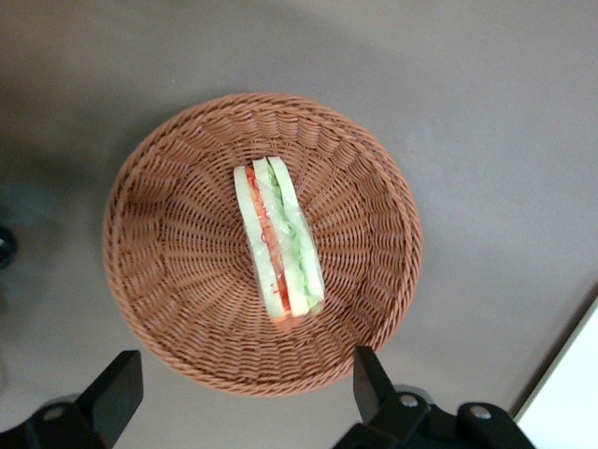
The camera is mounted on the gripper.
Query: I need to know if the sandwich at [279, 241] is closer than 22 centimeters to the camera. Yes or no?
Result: no
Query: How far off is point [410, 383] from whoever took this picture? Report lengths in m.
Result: about 0.438 meters
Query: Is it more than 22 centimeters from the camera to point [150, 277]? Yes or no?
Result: yes
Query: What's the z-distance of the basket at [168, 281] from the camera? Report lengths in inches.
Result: about 15.0 inches
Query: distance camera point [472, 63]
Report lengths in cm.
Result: about 34.9 centimeters
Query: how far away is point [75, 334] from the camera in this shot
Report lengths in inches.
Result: about 16.0 inches
